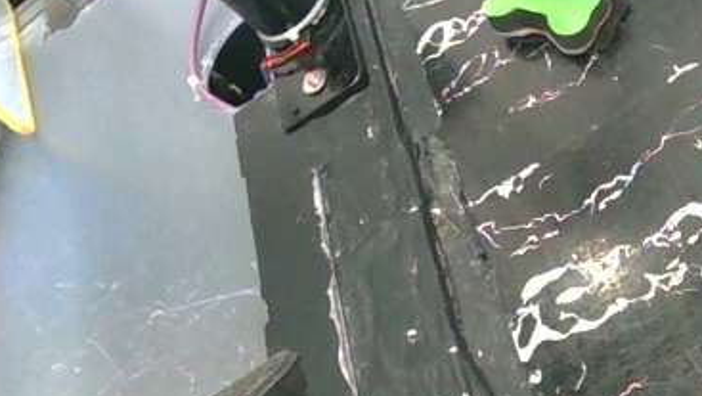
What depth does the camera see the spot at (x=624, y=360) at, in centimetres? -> approx. 35.2 cm
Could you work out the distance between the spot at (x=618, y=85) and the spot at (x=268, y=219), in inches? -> approx. 9.6 in
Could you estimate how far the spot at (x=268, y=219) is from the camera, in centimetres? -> approx. 55.7 cm
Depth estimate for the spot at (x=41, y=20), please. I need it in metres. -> approx. 0.959 m
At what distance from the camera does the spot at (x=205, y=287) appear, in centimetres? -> approx. 56.8 cm
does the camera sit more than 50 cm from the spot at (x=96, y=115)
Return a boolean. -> true
